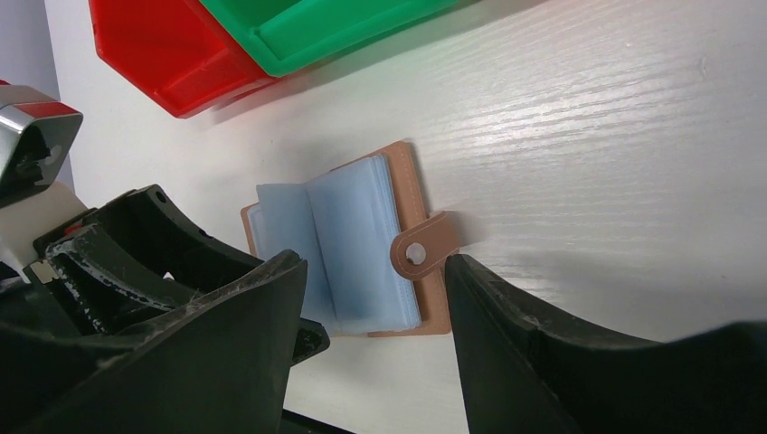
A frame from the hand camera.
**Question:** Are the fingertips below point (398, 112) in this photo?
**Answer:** Yes.

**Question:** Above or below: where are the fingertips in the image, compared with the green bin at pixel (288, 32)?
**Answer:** Below.

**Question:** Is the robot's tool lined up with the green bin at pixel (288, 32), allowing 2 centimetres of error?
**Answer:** No.

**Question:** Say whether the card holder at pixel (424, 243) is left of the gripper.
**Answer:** No.

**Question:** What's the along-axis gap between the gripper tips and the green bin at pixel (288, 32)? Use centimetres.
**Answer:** 11.7 centimetres.

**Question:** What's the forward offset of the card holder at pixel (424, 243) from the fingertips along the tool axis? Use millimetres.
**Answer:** 33 millimetres.

